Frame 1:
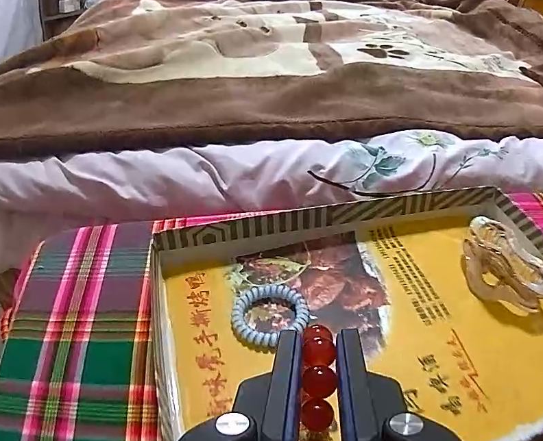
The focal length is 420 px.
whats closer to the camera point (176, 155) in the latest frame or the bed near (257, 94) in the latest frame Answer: point (176, 155) in the latest frame
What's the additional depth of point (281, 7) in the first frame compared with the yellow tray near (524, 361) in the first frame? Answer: 46.6 inches
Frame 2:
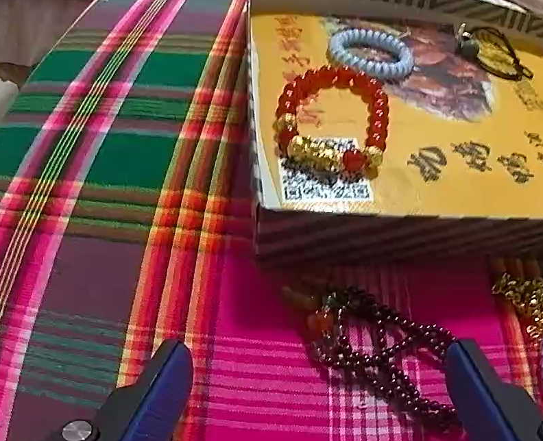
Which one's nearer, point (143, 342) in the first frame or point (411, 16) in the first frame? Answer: point (143, 342) in the first frame
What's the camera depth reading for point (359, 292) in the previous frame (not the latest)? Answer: 12.4 inches
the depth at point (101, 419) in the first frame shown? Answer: 9.3 inches
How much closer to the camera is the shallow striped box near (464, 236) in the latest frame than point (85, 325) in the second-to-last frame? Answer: 5.9 inches
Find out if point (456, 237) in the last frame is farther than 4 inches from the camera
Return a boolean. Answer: true
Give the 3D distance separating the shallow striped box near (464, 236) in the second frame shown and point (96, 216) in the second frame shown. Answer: 5.7 inches
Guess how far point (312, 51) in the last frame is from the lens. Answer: 9.8 inches
